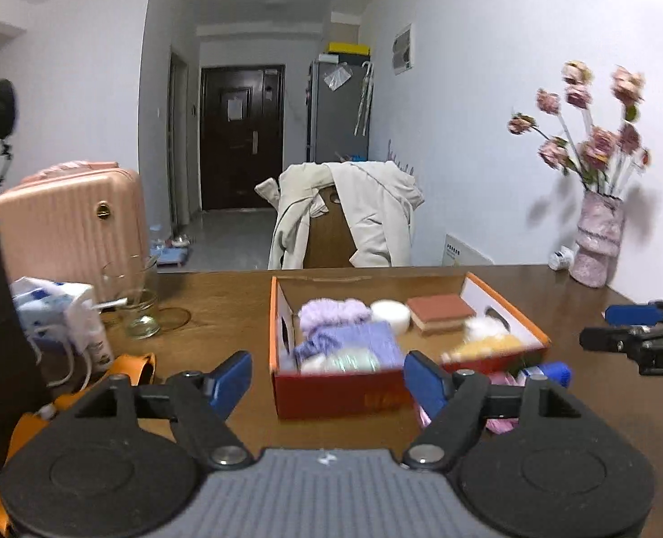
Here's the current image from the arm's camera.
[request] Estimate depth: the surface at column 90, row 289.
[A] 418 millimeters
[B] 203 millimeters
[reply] [A]
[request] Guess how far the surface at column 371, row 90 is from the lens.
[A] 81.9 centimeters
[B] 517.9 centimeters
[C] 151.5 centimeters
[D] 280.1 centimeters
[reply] [D]
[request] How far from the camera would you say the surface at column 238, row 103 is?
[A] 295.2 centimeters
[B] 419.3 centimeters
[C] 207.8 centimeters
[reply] [B]
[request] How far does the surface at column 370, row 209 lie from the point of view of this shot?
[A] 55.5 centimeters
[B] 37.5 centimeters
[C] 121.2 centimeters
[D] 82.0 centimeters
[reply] [C]
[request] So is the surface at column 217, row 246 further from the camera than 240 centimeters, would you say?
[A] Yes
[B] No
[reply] [A]
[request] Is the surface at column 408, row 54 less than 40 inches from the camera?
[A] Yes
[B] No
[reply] [B]
